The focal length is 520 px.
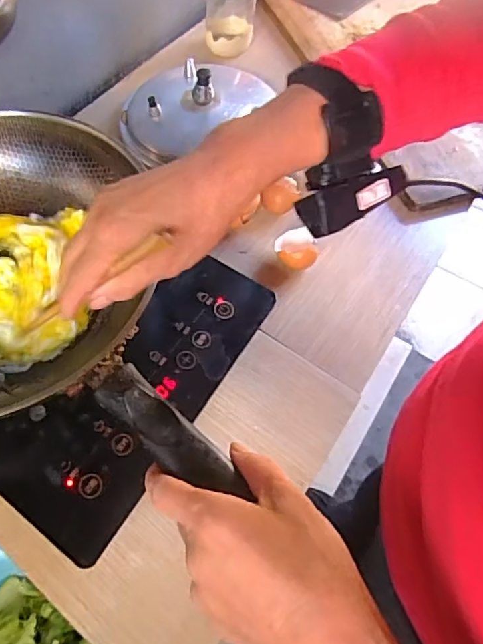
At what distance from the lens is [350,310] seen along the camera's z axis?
0.574 meters

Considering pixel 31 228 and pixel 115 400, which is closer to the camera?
pixel 115 400

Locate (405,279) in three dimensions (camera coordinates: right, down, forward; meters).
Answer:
(0.172, -0.055, 0.601)

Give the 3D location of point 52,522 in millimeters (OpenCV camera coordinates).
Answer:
(-144, 143, 388)

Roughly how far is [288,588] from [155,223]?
0.192 metres

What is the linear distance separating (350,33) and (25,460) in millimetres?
775

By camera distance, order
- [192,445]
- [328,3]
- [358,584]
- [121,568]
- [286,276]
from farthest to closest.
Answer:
[328,3]
[286,276]
[121,568]
[192,445]
[358,584]

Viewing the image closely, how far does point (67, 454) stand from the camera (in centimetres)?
41.0

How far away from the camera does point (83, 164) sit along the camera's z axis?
494mm

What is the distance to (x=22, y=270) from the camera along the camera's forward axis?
18.62 inches

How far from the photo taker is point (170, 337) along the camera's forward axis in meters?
0.471

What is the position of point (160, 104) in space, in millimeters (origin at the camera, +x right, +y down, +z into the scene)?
(-108, -286, 624)

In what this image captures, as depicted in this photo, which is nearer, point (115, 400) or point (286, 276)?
point (115, 400)

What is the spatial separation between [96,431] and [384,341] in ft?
1.003

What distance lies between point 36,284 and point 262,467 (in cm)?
27.7

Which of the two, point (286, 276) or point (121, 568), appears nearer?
point (121, 568)

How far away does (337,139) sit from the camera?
0.309m

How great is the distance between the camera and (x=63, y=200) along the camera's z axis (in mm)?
502

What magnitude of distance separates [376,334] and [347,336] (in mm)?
30

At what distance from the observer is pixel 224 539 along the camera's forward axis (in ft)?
0.913

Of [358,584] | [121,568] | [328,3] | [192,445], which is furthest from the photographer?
[328,3]

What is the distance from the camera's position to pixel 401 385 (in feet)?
4.780

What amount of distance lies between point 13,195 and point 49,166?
0.167ft
